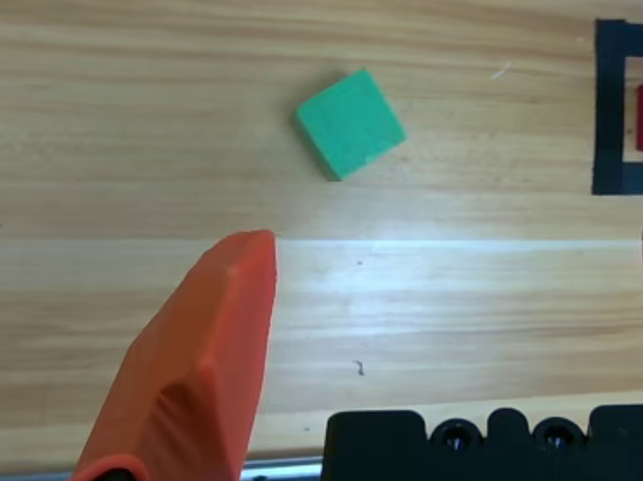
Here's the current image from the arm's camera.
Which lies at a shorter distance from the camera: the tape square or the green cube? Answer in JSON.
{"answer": "green cube"}
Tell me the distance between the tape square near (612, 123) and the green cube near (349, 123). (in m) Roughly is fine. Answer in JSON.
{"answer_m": 0.17}
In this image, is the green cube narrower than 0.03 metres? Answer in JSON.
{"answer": false}
